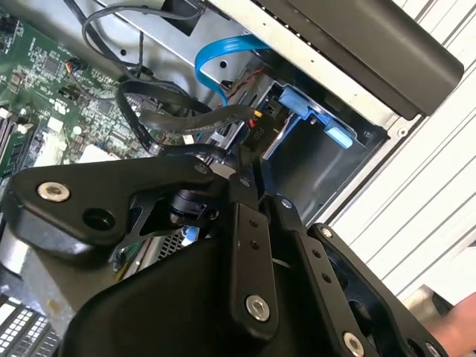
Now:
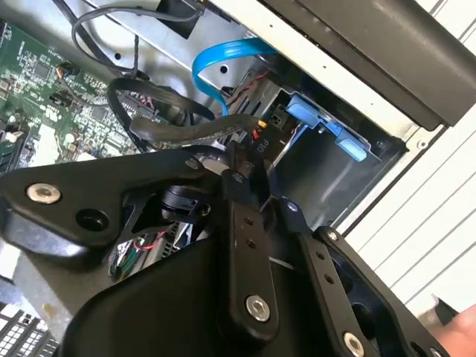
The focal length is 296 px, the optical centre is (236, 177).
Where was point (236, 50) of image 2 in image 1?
[234, 46]
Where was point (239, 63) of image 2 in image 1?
[237, 58]
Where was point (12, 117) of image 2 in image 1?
[23, 109]
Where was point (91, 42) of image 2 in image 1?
[98, 38]
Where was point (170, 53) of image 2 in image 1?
[173, 49]
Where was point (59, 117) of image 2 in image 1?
[67, 110]
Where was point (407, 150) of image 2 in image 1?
[389, 138]
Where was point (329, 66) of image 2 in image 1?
[316, 60]
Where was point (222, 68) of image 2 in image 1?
[222, 63]
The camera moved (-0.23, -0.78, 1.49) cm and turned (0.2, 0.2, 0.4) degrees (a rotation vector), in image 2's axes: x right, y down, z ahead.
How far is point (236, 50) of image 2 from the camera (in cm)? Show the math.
Same point in image 1: (234, 46)
Lens distortion: small
Corrected for the turn = (234, 46) rotated by (-0.2, -0.2, -0.4) degrees = (232, 47)
Parallax in x = 232 - 236 = -4 px, too small to triangulate
Estimated depth ≈ 12.9 cm
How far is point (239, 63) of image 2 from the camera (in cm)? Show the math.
Same point in image 1: (237, 58)
Lens distortion: small
Corrected for the turn = (237, 58) rotated by (-0.2, -0.2, -0.4) degrees = (235, 59)
Parallax in x = 235 - 239 = -4 px, too small to triangulate
Estimated depth ≈ 19.2 cm
